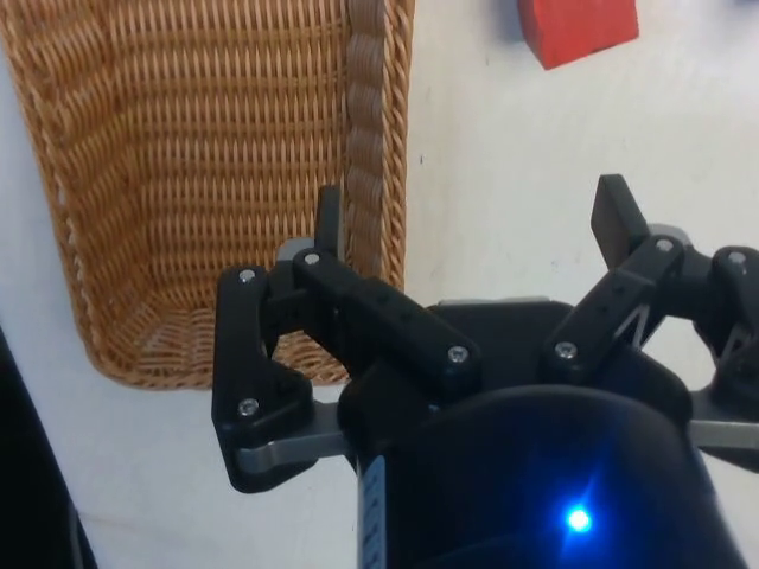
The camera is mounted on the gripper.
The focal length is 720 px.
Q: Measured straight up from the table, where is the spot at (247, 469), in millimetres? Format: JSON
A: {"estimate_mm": 309}
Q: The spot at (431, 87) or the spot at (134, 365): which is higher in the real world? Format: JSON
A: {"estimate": "spot at (134, 365)"}
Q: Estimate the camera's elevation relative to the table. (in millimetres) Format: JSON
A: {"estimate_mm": 407}
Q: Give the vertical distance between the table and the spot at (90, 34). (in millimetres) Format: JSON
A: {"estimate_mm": 18}
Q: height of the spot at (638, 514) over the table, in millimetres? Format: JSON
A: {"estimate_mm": 345}
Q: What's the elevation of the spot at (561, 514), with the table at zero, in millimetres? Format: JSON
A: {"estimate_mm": 345}
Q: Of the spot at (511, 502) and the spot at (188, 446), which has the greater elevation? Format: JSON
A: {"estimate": "spot at (511, 502)"}
